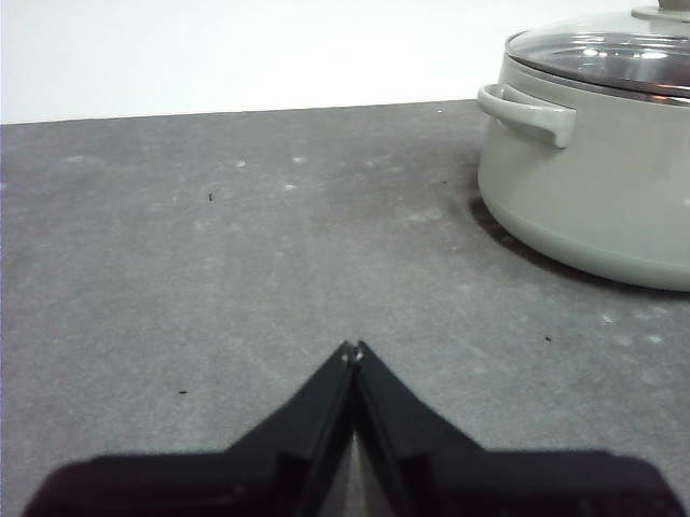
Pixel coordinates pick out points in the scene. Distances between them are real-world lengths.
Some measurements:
How far apart, point to point, are the spot at (619, 451) and the spot at (470, 313)? 116 mm.
How far apart, point to point, are the spot at (118, 110) and the spot at (95, 349)? 501 mm.
How far apart, point to point, are the spot at (418, 183) and the spot at (205, 157)? 245 mm.
is the spot at (205, 157) further away than 1000 mm from cam
Return a boolean. False
distance camera the spot at (95, 349) 296 mm.
